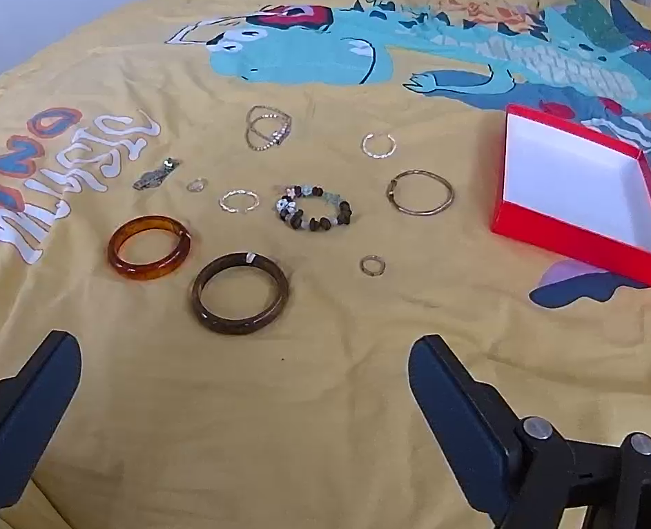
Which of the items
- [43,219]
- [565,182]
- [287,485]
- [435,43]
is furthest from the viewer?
[435,43]

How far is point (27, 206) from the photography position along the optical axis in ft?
1.222

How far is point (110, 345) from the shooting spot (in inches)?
11.11

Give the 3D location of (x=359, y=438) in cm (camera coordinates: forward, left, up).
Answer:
(25.4, -2.5, -11.0)

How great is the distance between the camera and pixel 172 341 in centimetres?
29.2

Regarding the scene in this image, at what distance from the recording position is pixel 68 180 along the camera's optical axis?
40.1 centimetres

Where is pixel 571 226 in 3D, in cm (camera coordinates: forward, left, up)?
(33.7, -22.3, 2.7)

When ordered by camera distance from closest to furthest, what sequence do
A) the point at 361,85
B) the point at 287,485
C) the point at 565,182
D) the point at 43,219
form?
the point at 287,485
the point at 43,219
the point at 565,182
the point at 361,85

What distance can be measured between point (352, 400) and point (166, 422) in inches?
4.76

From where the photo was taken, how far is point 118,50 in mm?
711

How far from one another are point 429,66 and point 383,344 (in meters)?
0.520

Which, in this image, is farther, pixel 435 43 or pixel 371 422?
pixel 435 43

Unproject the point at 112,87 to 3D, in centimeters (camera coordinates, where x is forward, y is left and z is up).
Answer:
(57.5, 33.4, 28.2)

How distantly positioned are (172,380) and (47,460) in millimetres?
107

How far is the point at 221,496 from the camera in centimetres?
22.0

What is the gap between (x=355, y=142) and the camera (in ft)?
1.578

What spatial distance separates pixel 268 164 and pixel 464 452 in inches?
15.89

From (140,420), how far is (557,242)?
369 mm

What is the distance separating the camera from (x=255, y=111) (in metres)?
0.524

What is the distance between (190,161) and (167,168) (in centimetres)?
2.7

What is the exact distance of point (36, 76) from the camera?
0.662 metres

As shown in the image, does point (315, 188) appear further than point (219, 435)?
Yes

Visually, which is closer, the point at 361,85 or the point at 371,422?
the point at 371,422
